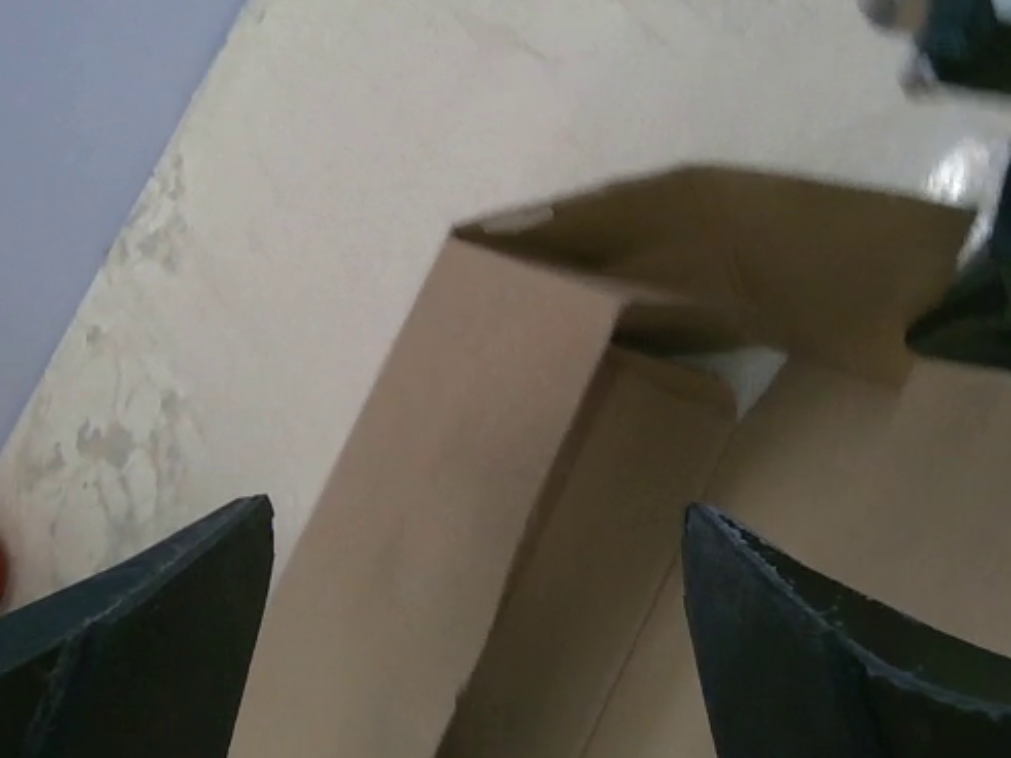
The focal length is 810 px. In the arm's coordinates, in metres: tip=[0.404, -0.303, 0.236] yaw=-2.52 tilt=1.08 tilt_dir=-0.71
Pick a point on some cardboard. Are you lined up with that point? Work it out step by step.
Cardboard: pixel (443, 555)
Spot straight below the gripper: (696, 523)
Gap right in the picture: about -0.029 m
Gap up in the picture: about -0.009 m
Picture right, in the arm's axes = (cos(yaw), sin(yaw)) = (cos(-2.52), sin(-2.52)) = (-0.813, -0.582)
Picture up, in the arm's axes = (-sin(yaw), cos(yaw)) = (0.582, -0.813)
Move = gap right * picture right + gap up * picture up = -0.029 * (-0.813, -0.582) + (-0.009) * (0.582, -0.813) = (0.018, 0.024) m
Goal = tip + move = (0.404, -0.303) + (0.018, 0.024) = (0.422, -0.279) m
Distance to move = sqrt(0.018^2 + 0.024^2) = 0.030 m
Lined up (within 0.02 m)? 0.030 >= 0.02, so no
